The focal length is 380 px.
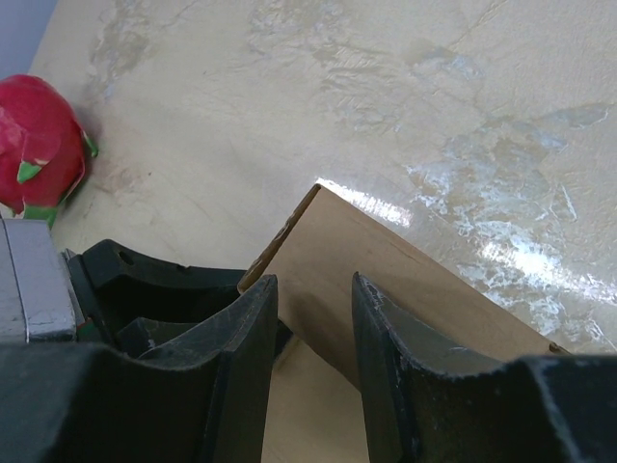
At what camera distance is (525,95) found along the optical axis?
23.2 cm

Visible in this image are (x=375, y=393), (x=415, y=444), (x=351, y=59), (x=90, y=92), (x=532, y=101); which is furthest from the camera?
(x=90, y=92)

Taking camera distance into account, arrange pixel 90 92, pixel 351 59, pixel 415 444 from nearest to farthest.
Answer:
pixel 415 444 → pixel 351 59 → pixel 90 92

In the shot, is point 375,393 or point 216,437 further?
point 375,393

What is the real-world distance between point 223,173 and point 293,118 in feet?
0.242

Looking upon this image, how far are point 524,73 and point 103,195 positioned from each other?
0.368 m

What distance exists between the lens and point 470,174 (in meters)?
0.238

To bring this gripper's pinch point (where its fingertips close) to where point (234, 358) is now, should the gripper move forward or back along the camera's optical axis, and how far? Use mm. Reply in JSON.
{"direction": "back", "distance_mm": 75}

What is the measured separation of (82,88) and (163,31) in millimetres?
117

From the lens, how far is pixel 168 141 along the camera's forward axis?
0.344 metres

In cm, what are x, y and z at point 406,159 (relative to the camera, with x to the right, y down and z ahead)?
(6.1, -5.2, 25.5)

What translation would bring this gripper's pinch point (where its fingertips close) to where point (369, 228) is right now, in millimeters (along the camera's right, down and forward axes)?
(23, -22, 5)

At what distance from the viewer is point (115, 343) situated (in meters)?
0.131

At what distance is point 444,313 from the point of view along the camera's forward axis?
13.6 centimetres

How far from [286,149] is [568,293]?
0.208 meters

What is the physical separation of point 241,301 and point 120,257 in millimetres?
73

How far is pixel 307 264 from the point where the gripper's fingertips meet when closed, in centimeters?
1.3

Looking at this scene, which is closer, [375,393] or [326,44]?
[375,393]

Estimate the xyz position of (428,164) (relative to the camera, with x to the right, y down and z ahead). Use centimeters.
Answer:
(7.4, -4.8, 24.9)

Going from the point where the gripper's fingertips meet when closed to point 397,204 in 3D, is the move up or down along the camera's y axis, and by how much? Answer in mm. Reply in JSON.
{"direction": "up", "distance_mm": 39}

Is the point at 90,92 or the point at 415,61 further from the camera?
the point at 90,92

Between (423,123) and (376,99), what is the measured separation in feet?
0.131

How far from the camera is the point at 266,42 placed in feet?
1.038

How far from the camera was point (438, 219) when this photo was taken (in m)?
0.241

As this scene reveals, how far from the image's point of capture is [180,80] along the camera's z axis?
0.349 meters

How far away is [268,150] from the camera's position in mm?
299

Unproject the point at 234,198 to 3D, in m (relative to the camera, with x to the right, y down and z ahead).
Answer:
(-0.065, -0.031, 0.305)
